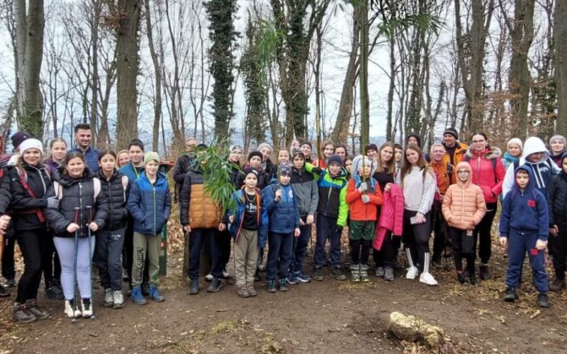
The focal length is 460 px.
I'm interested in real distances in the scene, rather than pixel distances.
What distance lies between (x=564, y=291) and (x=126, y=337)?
5.54 m

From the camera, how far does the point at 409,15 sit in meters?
5.54

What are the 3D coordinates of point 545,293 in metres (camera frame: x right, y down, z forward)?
(3.19, 1.41, 5.84)

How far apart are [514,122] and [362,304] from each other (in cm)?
1273

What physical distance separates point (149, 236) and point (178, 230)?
4289mm

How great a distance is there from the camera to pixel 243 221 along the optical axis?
5869 mm

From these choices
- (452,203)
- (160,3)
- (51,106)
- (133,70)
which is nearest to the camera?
(452,203)

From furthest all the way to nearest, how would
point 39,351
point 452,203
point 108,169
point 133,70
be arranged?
1. point 133,70
2. point 452,203
3. point 108,169
4. point 39,351

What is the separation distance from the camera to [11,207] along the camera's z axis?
15.7 feet

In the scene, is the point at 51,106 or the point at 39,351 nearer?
the point at 39,351

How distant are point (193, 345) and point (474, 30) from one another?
50.7 feet

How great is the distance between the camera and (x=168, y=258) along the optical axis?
8.23 m

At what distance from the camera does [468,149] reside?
23.3 ft

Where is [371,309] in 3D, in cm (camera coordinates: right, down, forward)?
(101, 154, 550)

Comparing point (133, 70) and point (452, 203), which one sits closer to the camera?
point (452, 203)

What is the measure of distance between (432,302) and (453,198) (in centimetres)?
150

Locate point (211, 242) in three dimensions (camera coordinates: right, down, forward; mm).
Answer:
(-977, 878, 6170)

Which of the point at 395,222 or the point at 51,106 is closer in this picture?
the point at 395,222

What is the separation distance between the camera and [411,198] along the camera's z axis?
6612 mm

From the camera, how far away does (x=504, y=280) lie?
6729 millimetres

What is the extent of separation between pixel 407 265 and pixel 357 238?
1232 millimetres

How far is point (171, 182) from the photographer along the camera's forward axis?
1279 centimetres

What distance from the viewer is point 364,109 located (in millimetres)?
5711
